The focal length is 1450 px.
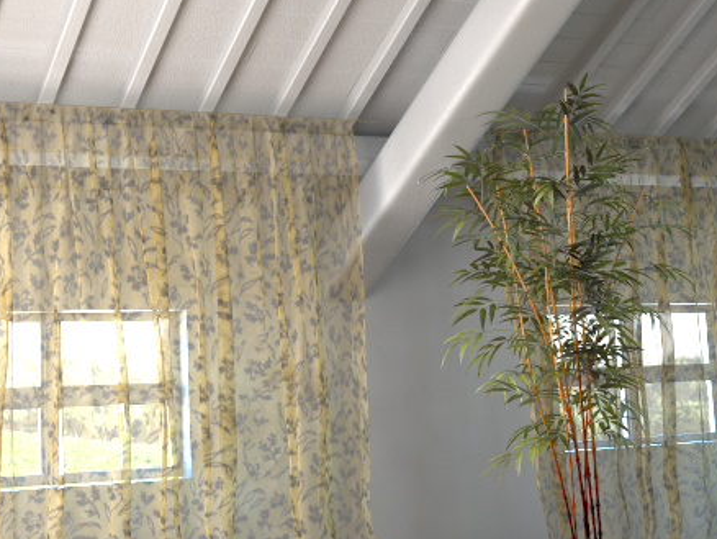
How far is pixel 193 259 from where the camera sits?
1230 centimetres

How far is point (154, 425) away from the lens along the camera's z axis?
13.1 m

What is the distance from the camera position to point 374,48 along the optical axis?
763 cm

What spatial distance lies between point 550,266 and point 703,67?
236 centimetres

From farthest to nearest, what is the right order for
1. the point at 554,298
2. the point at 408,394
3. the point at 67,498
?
the point at 67,498, the point at 408,394, the point at 554,298

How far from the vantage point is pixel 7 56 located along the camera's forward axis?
6.98 metres

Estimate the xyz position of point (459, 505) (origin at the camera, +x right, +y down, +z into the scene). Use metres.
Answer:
(0.61, 1.42, 8.94)

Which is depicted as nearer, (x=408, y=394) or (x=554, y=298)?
(x=554, y=298)

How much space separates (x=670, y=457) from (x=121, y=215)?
22.1ft

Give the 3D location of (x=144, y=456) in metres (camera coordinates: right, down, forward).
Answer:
(-1.90, 1.65, 13.11)

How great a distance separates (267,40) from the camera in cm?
736

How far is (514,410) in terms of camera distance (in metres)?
9.19

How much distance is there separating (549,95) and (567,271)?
1.61m

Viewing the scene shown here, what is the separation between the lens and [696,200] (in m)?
13.5

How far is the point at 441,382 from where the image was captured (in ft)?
29.4

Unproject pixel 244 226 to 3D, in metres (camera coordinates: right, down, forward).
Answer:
(-1.04, -0.39, 13.25)

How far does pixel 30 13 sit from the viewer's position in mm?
6763

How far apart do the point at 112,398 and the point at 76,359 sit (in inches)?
23.6

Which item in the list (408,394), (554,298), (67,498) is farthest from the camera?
(67,498)

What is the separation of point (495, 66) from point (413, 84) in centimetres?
103

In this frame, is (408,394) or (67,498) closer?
(408,394)

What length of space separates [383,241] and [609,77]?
165cm
